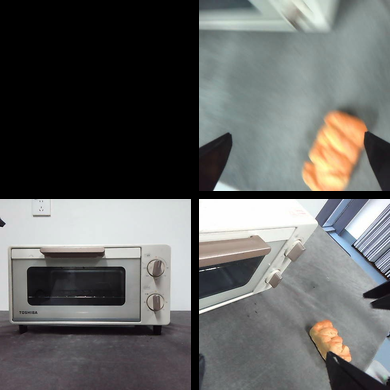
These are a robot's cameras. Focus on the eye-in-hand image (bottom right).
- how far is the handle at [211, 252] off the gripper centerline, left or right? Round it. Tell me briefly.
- 2 inches left, more or less.
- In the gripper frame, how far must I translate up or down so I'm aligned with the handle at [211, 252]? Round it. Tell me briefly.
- Around 2 inches up, I think.
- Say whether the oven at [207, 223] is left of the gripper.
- Yes
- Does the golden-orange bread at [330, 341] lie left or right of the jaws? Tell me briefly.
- Right, judging by the image.
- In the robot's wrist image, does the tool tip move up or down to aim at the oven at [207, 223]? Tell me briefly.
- Up, in the camera frame.
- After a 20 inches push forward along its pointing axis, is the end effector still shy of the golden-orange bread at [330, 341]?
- No
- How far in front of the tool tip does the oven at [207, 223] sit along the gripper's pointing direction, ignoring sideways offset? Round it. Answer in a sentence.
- The oven at [207, 223] is 5 inches ahead.
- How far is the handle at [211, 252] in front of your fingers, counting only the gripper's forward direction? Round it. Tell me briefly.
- Roughly 5 inches.
